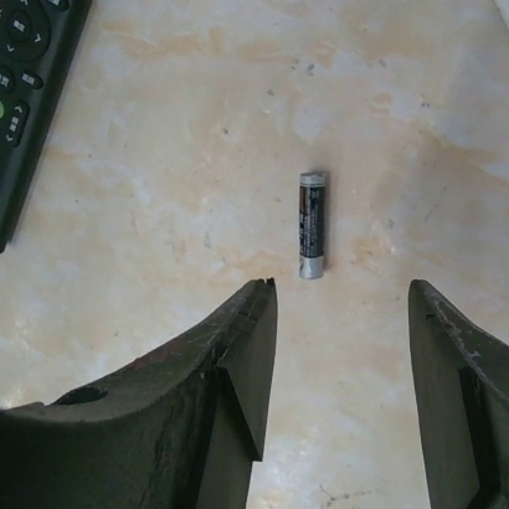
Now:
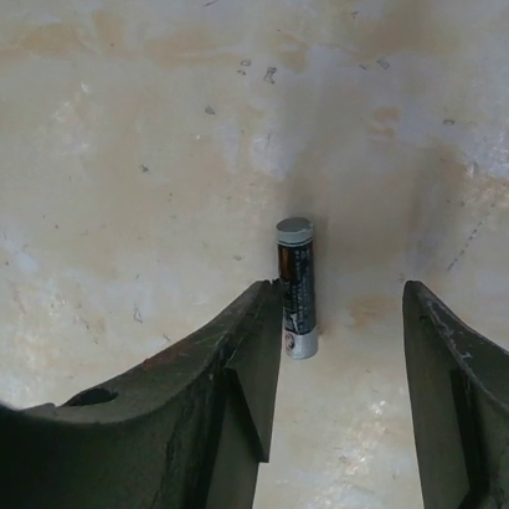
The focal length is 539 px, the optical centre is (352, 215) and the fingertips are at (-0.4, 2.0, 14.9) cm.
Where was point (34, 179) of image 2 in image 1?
[158, 136]
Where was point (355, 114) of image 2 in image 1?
[362, 98]
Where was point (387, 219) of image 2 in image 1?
[381, 175]
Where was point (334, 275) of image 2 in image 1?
[341, 218]
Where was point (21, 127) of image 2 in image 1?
[157, 100]
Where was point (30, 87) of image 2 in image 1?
[166, 75]
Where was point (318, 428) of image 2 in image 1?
[324, 352]
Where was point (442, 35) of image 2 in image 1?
[421, 44]
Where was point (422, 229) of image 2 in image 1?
[406, 185]
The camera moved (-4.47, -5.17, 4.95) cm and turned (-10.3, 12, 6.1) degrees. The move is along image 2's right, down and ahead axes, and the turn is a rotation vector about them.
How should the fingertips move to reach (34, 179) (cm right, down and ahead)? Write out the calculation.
Same point in image 1: (158, 136)
Lens distortion: small
With the camera's turn undone = (158, 136) rotated by (10.3, -12, -6.1) degrees = (-9, 50)
Parallax in y = 50 − 179 = -129 px
Pixels from centre = 50 − 215 = -165 px
Depth = (focal length × move down − pixels from centre × move ahead) ÷ parallax = (539 × (-5.17) − (-165) × 4.95) ÷ (-129) = (-2786.63 − (-816.75)) ÷ (-129) = -1969.88 ÷ (-129) = 15.3 cm
Right of the camera = (x − centre x) × depth ÷ focal length = (34 − 352) × 15.3 ÷ 539 = -9.0 cm
Down from the camera = (y − centre y) × depth ÷ focal length = (179 − 215) × 15.3 ÷ 539 = -1.0 cm
Offset = (right, down, depth) − fingertips = (-9.0, -1.0, 15.3) − (-0.4, 2.0, 14.9) = (-8.6, -3.0, 0.4) cm
Would the fingertips close on that exact spot? no
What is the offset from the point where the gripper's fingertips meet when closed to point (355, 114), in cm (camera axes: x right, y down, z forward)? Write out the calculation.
Same point in image 1: (362, 98)
Lens distortion: small
With the camera's turn undone = (362, 98) rotated by (10.3, -12, -6.1) degrees = (226, -7)
Parallax in x = 226 − 355 = -129 px
Pixels from centre = 226 − 352 = -126 px
Depth = (focal length × move right − pixels from centre × move ahead) ÷ parallax = (539 × (-4.47) − (-126) × 4.95) ÷ (-129) = (-2409.33 − (-623.7)) ÷ (-129) = -1785.63 ÷ (-129) = 13.8 cm
Right of the camera = (x − centre x) × depth ÷ focal length = (355 − 352) × 13.8 ÷ 539 = 0.1 cm
Down from the camera = (y − centre y) × depth ÷ focal length = (114 − 215) × 13.8 ÷ 539 = -2.6 cm
Offset = (right, down, depth) − fingertips = (0.1, -2.6, 13.8) − (-0.4, 2.0, 14.9) = (0.5, -4.6, -1.1) cm
Would the fingertips close on that exact spot? no
